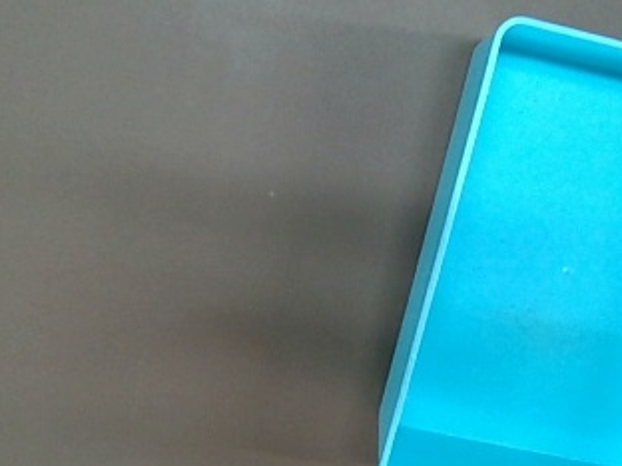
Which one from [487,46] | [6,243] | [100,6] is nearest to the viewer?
[487,46]

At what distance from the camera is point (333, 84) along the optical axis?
54.9 cm

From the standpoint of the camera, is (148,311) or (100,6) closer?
(100,6)

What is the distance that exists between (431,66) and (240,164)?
15.2cm

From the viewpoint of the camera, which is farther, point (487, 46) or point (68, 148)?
point (68, 148)

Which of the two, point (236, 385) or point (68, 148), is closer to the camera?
point (68, 148)

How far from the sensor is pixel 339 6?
0.538 meters

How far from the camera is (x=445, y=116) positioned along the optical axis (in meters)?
0.553

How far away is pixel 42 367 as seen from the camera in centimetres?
59.6

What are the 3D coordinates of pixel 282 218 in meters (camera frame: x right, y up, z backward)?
(-0.021, 0.010, -0.569)

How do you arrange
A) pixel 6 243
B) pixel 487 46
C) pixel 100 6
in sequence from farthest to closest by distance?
pixel 6 243, pixel 100 6, pixel 487 46

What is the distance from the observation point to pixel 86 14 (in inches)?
21.26

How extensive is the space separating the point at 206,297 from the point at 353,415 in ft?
0.487

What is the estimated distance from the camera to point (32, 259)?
57.7 centimetres

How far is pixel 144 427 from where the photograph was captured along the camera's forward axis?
1.986 feet

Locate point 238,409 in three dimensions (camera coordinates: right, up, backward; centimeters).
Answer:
(-5.7, -13.9, -60.2)

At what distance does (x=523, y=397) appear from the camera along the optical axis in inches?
23.38

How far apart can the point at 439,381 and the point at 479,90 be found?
235 millimetres

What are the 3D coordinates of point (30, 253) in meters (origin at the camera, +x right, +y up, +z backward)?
(-0.209, -0.016, -0.576)

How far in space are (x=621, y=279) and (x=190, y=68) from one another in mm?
352

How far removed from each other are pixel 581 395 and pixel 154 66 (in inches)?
15.94

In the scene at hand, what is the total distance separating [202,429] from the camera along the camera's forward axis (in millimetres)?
606

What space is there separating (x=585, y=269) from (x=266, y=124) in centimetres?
26.0
